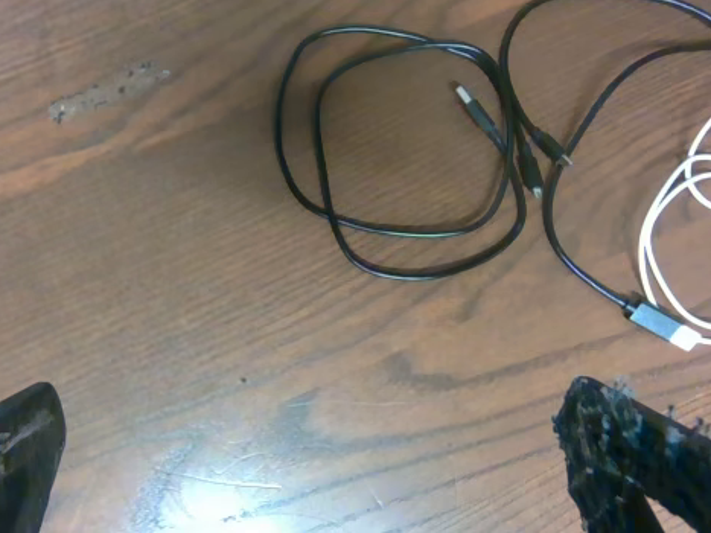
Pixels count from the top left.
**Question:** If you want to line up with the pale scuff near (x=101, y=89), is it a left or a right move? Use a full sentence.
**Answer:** To grasp the pale scuff near (x=101, y=89), the jaws have to slide left.

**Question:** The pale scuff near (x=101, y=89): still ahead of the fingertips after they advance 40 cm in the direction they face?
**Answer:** No

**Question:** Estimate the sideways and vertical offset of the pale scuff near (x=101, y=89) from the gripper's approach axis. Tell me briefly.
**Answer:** Shift 13.3 cm left and 3.7 cm up.

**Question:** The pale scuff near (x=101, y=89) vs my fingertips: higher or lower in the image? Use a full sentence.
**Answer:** In the image, the pale scuff near (x=101, y=89) appears higher than the fingertips.

